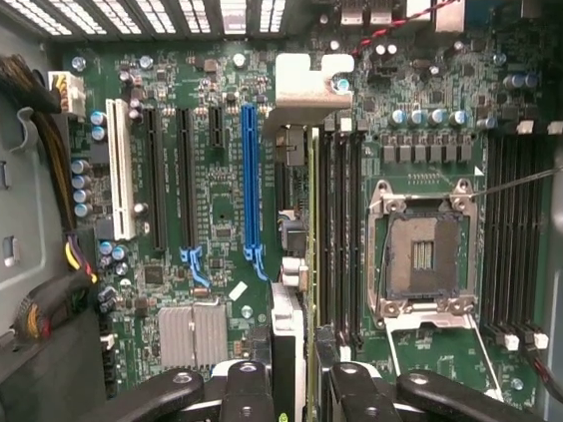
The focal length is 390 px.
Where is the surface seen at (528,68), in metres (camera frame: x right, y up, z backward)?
(0.164, 0.095, -0.267)

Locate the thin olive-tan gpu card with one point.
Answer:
[292, 326]

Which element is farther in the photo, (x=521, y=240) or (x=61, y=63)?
(x=521, y=240)

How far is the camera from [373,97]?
0.854 ft

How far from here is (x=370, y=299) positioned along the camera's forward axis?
10.66 inches

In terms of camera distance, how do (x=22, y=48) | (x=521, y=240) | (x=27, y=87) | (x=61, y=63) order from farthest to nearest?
(x=521, y=240)
(x=61, y=63)
(x=22, y=48)
(x=27, y=87)

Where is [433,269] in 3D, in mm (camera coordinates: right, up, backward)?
(105, -41, -272)

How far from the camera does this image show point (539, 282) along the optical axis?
0.281 m

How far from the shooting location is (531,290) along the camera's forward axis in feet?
0.910

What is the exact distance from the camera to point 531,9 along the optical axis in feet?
0.783

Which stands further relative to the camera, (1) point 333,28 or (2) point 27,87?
(1) point 333,28

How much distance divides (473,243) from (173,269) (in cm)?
20.6

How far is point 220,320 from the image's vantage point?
0.852ft

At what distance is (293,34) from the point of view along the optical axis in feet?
0.814

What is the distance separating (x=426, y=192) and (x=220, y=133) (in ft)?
0.468

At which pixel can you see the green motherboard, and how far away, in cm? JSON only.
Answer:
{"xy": [209, 204], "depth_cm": 25.7}

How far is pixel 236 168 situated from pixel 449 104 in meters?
0.148

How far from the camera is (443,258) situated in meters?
0.272

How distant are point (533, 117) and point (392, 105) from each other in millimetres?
95
